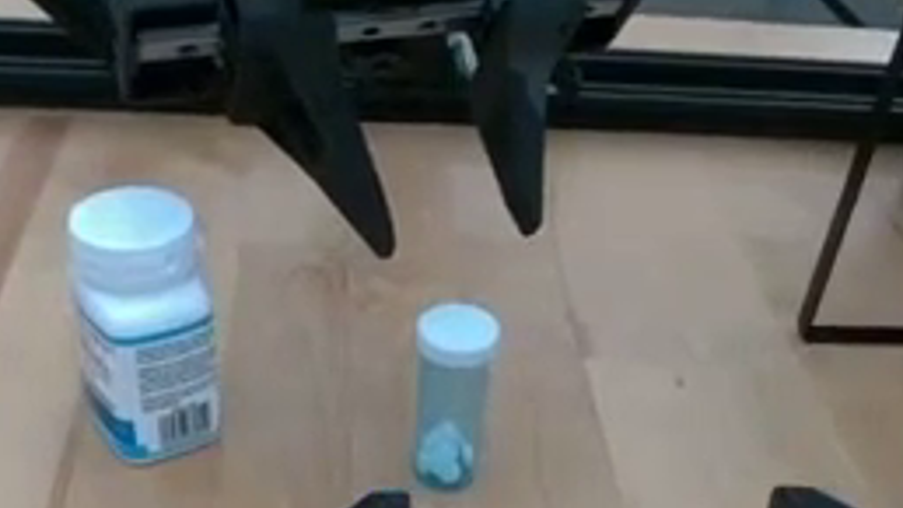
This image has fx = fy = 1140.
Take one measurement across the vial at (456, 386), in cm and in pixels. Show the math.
Actual size ≈ 6.6 cm
Edges: (453, 489), (459, 303)
Apparent size = √((459 − 453)² + (489 − 303)²) = 186 px
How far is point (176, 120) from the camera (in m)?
0.60
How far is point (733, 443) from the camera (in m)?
0.43
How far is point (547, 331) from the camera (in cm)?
47.4
